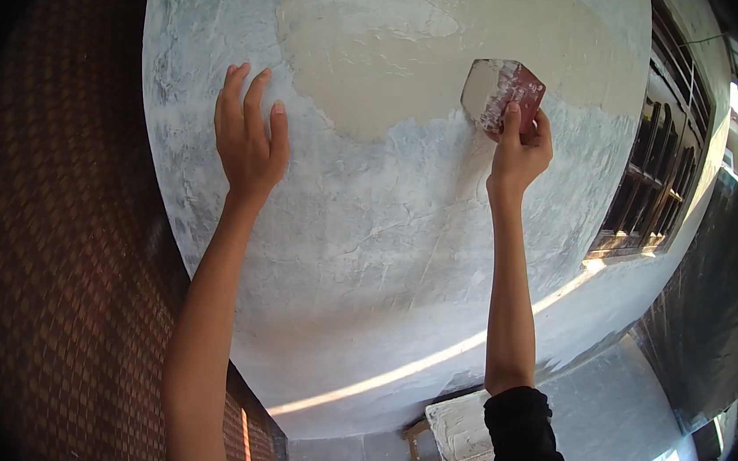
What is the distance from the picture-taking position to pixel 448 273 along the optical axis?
1.612 feet

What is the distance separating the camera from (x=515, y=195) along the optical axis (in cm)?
27.3

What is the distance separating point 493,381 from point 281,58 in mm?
468

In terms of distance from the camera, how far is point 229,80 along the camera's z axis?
0.765 feet

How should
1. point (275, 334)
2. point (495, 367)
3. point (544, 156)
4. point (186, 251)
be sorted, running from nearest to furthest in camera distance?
point (544, 156) → point (495, 367) → point (186, 251) → point (275, 334)

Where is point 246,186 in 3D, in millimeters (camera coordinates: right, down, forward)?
(-137, -50, 280)

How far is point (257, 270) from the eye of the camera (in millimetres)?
415

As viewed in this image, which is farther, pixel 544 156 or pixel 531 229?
pixel 531 229

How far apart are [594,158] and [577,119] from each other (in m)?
0.116

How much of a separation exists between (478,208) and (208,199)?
16.04 inches

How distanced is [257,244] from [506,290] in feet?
1.148

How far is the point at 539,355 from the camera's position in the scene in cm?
94.5

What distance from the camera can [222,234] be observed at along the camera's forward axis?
0.856 ft

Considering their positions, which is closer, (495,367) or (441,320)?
(495,367)

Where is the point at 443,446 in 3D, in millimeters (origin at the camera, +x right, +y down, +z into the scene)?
(279, 811, 752)

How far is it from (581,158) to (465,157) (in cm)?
27.1

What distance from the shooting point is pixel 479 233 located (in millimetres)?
443

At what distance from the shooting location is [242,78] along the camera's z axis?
0.778 ft

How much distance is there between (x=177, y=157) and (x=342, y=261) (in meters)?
0.296

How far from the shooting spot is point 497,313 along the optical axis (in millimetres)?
296

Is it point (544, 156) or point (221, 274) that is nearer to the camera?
point (221, 274)

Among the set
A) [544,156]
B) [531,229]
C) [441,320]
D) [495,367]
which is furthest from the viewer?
[441,320]

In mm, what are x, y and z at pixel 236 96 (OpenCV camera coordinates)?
(-138, -141, 233)
